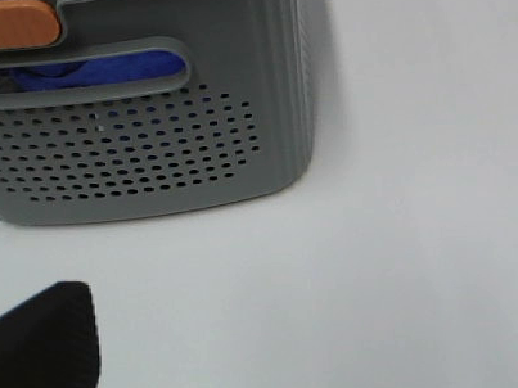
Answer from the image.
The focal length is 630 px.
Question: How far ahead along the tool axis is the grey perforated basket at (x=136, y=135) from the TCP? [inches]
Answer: 9.9 in

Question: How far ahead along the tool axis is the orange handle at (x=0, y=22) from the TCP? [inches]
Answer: 7.7 in

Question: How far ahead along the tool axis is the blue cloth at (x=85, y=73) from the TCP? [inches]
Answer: 9.2 in

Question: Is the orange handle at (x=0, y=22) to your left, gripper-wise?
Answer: Yep

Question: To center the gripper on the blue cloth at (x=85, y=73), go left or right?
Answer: Left

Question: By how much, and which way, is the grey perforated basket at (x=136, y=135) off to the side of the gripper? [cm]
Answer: 12.1 cm to the left

